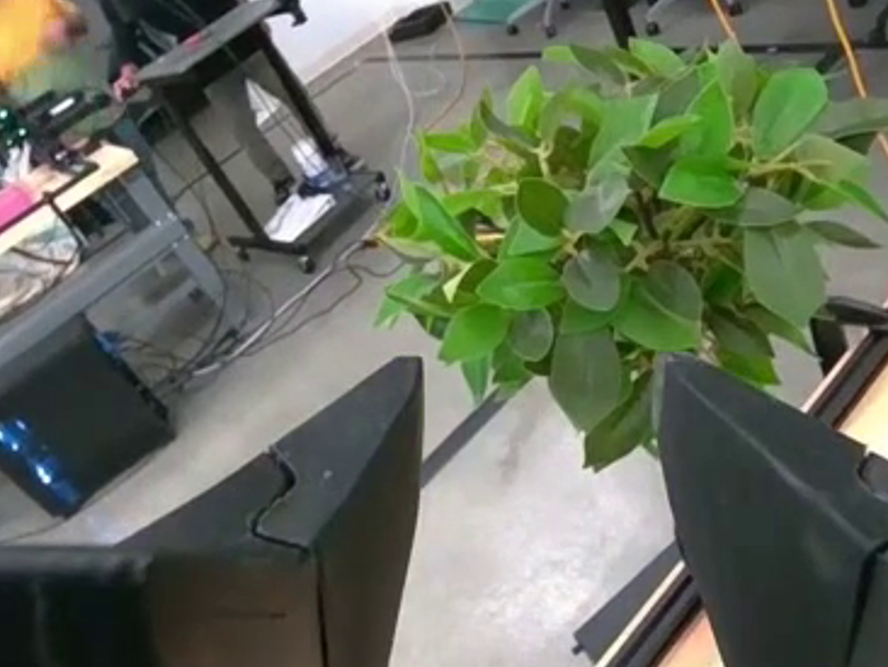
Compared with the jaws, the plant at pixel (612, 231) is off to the right.
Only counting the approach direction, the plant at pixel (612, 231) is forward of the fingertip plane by 6.6 in.
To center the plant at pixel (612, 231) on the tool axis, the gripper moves 1.6 in to the right and 1.3 in down.
